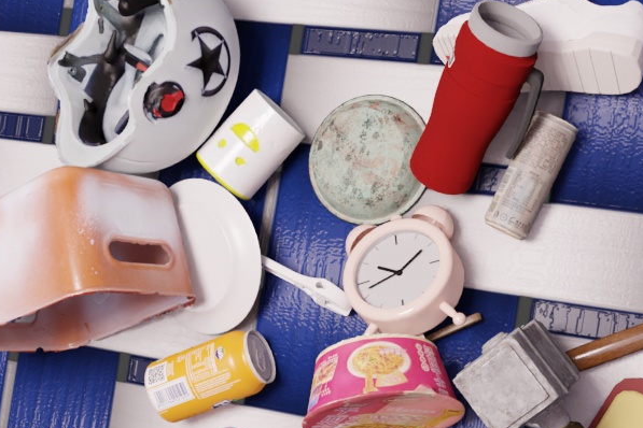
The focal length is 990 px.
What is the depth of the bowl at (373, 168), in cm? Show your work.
Edges: (368, 95), (368, 224)
Actual size parallel to the image plane ≈ 15.2 cm
Size in pixels = 224 - 95 = 129 px
Distance = focal length × actual size / size in pixels = 990 × 15.2 / 129 = 116.7 cm
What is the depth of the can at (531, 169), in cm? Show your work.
Edges: (564, 119), (501, 232)
Actual size parallel to the image plane ≈ 14.3 cm
Size in pixels = √((564 - 501)² + (232 - 119)²) = 129 px
Distance = focal length × actual size / size in pixels = 990 × 14.3 / 129 = 109.7 cm
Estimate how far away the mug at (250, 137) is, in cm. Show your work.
Edges: (283, 109), (217, 182)
Actual size parallel to the image plane ≈ 11.7 cm
Size in pixels = √((283 - 217)² + (182 - 109)²) = 98 px
Distance = focal length × actual size / size in pixels = 990 × 11.7 / 98 = 118.2 cm
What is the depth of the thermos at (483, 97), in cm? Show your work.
Edges: (513, 7), (439, 193)
Actual size parallel to the image plane ≈ 21.4 cm
Size in pixels = √((513 - 439)² + (193 - 7)²) = 200 px
Distance = focal length × actual size / size in pixels = 990 × 21.4 / 200 = 105.9 cm
